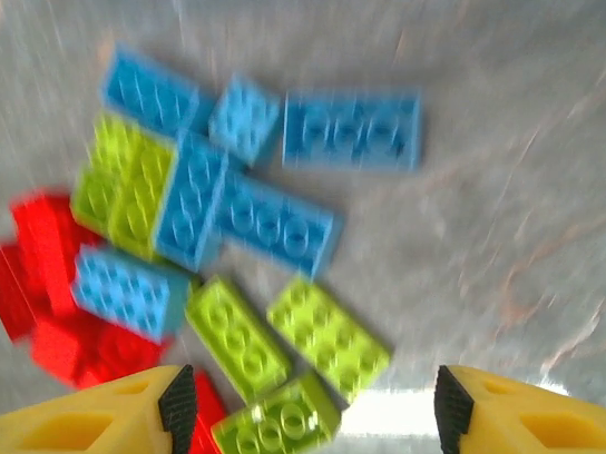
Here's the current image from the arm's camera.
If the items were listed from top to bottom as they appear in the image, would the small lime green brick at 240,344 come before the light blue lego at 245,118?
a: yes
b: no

b

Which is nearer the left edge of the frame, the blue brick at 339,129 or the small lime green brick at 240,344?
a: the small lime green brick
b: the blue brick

a

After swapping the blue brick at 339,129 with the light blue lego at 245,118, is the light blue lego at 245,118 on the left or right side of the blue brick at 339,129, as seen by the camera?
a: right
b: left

a

